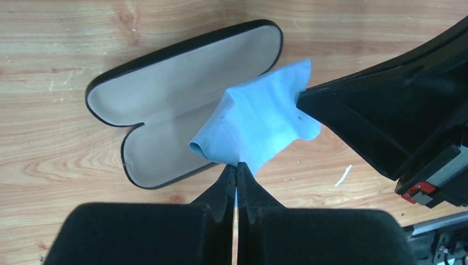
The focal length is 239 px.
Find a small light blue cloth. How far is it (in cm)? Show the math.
Location: (259, 121)
Edge pixels: (238, 86), (280, 151)
Apparent span = √((280 - 238)² + (151 - 86)²) = 77 px
Actual span ≈ 5.5 cm
Distance = focal length × actual span / apparent span = 239 × 5.5 / 77 = 17.1 cm
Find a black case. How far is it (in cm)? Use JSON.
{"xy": [165, 105], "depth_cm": 21.9}
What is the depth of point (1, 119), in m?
0.19
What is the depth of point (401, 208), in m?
0.36
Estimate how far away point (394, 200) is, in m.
0.35
